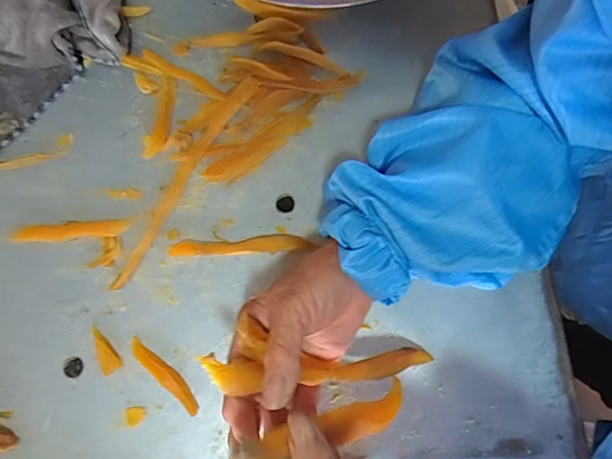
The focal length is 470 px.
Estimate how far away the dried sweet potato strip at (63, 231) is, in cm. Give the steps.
Edge pixels: (10, 236), (128, 225)
Actual size: about 9.3 cm
Size in pixels = sqrt((128 - 10)^2 + (236 - 225)^2) = 119 px
Distance from the camera = focal length * actual size / size in pixels = 470 * 9.3 / 119 = 36.7 cm
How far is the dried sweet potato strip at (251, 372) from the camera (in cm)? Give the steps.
Edge pixels: (204, 369), (432, 360)
Actual size: about 15.0 cm
Size in pixels = sqrt((432 - 204)^2 + (369 - 360)^2) = 228 px
Distance from the camera = focal length * actual size / size in pixels = 470 * 15.0 / 228 = 30.9 cm
